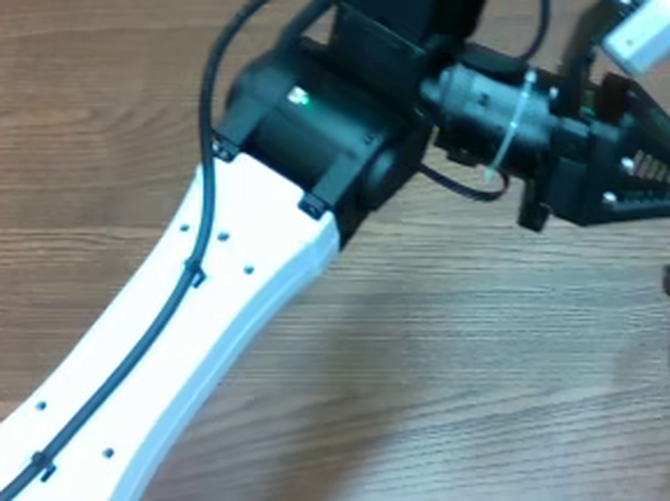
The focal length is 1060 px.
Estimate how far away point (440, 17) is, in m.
0.487
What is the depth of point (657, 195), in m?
0.546
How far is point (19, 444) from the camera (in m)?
0.415
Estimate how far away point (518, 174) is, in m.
0.536
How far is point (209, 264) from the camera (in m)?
0.442
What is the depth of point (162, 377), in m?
0.426
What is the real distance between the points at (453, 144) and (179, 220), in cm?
15.1
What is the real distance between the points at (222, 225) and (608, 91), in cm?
20.4
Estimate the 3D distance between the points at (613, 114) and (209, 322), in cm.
21.2
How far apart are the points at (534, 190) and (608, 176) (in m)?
0.050
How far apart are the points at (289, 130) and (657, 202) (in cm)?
19.7
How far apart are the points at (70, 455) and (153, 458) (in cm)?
4.1
